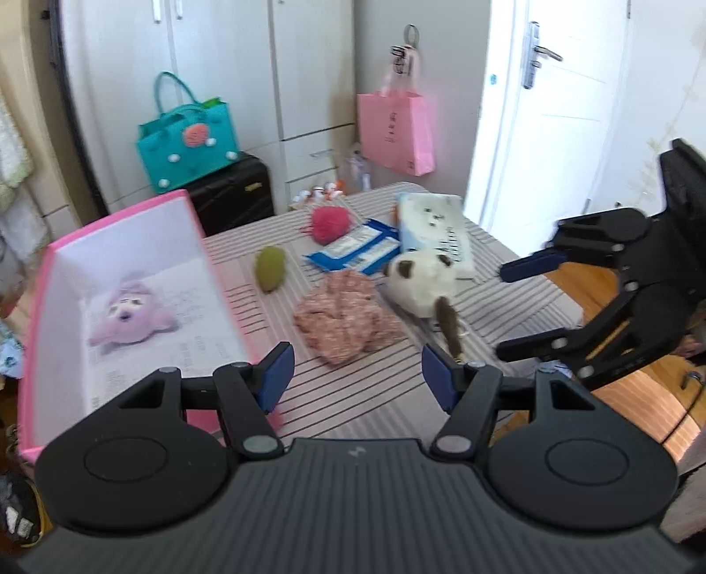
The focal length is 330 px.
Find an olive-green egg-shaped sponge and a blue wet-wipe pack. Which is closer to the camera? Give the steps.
Olive-green egg-shaped sponge: at (270, 260), depth ≈ 38.4 cm
Blue wet-wipe pack: at (364, 250), depth ≈ 43.3 cm
Comparison: 38.4 < 43.3
Answer: olive-green egg-shaped sponge
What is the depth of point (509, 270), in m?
0.25
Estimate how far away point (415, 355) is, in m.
0.33
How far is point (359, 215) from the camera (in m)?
0.52
